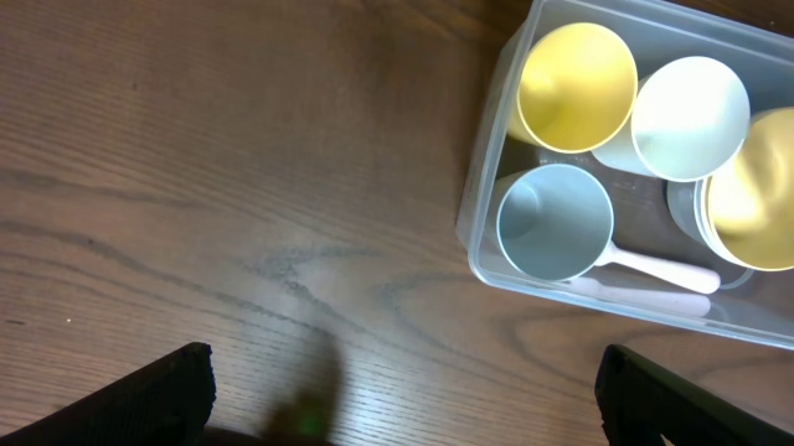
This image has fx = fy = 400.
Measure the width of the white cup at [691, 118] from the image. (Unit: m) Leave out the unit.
0.072
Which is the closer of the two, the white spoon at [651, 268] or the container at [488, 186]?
container
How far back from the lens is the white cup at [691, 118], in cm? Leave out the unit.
26.5
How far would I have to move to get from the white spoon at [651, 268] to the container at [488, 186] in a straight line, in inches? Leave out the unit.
8.2
